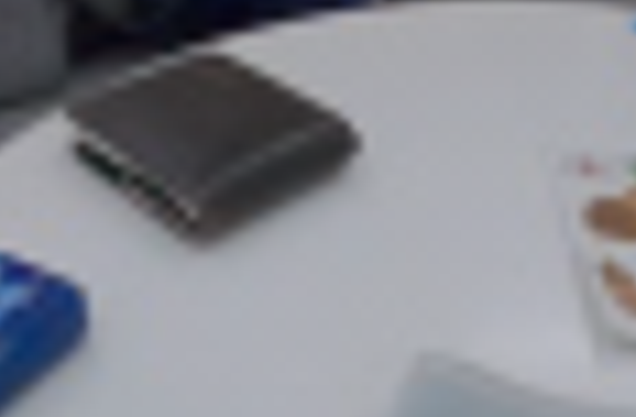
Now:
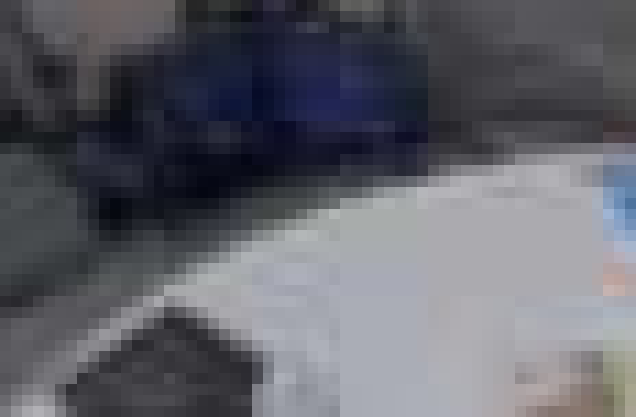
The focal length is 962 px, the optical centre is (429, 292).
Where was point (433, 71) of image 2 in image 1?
out of view
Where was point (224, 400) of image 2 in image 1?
[271, 134]
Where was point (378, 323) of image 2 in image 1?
[427, 106]
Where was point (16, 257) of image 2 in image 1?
out of view
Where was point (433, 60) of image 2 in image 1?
out of view
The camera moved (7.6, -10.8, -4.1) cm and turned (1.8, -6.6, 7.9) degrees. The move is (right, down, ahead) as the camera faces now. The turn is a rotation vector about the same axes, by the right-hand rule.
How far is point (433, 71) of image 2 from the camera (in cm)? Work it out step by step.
Same point in image 1: out of view, so can't triangulate
Depth ≈ 120.6 cm
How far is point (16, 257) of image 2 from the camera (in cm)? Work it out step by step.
Same point in image 1: out of view, so can't triangulate
Depth ≈ 99.2 cm
